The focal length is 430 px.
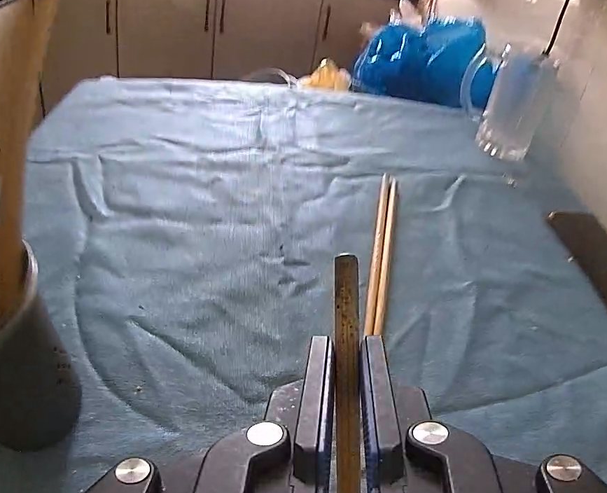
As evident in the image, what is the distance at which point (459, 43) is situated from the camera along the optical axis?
2.318ft

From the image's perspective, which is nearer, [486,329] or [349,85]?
[486,329]

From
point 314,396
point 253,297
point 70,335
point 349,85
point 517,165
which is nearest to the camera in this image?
point 314,396

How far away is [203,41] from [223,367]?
55.75 inches

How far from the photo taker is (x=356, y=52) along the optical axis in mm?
1450

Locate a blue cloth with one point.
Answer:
(212, 218)

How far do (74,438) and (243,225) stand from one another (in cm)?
22.3

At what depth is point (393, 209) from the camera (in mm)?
404

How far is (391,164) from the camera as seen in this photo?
47.7cm

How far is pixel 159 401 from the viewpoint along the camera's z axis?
0.236 m

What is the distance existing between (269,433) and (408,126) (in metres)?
0.552

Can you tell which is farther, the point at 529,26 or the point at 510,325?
the point at 529,26

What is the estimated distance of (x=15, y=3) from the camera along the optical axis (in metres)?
1.051

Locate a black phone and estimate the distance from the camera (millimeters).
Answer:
(601,263), 382 millimeters

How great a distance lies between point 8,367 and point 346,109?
525 mm

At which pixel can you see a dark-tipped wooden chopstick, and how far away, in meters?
(345,302), 0.132 meters

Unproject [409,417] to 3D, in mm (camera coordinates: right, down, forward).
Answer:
(22, 37, 85)

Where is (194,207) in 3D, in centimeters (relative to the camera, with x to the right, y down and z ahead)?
(-9.8, -3.4, 37.6)

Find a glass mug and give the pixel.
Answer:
[517,106]

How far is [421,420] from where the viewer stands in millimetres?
84

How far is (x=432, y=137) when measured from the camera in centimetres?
55.2
